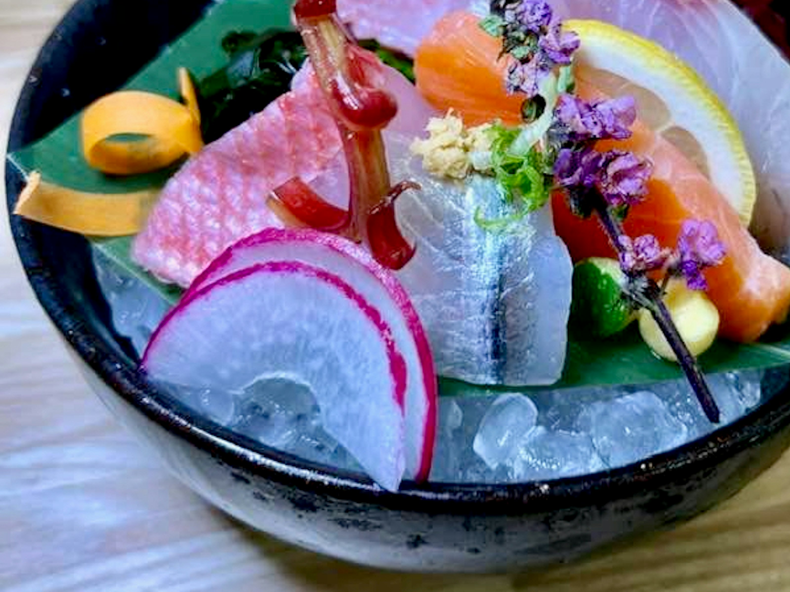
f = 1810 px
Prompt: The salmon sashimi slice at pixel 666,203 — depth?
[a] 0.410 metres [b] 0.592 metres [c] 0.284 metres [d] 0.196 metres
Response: c

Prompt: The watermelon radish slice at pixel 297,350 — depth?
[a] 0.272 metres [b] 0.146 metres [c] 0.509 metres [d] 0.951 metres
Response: a

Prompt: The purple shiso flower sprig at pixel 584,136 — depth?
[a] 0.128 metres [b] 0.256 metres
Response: b

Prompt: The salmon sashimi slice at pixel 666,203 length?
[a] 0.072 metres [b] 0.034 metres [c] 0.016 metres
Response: a

